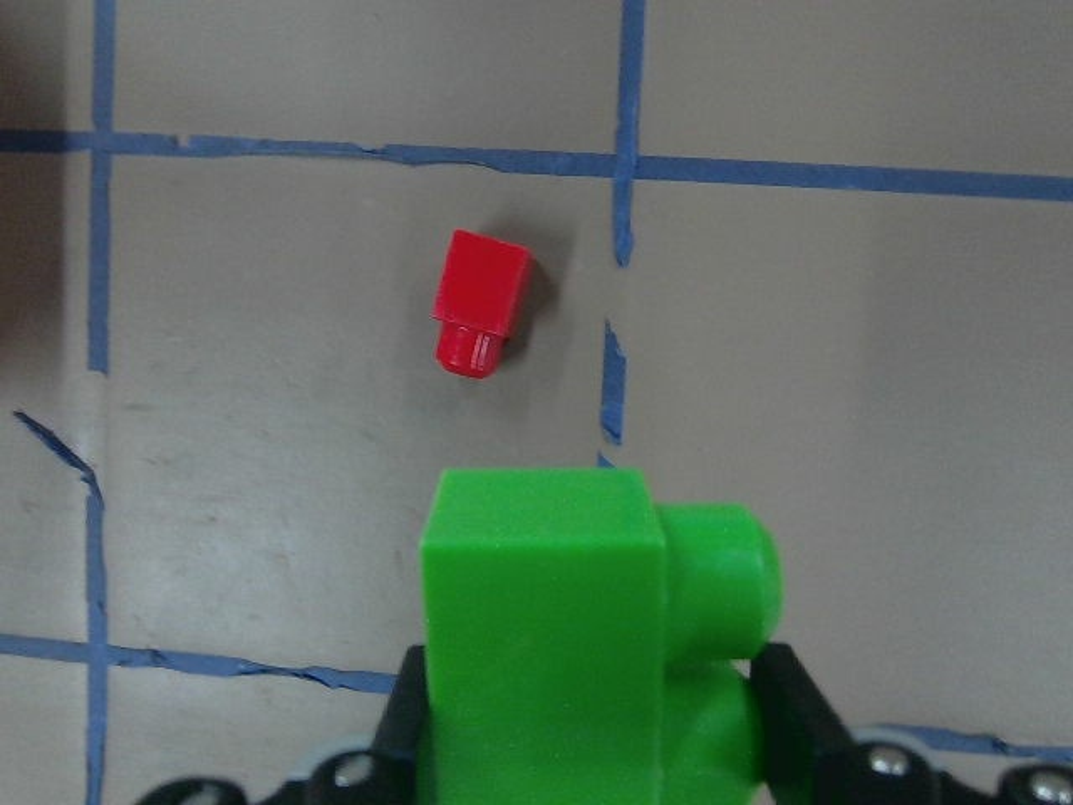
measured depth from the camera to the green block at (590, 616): 12.6 centimeters
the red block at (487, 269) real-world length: 5.5 centimeters
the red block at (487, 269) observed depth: 31.0 centimeters
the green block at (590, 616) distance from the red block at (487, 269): 20.6 centimeters
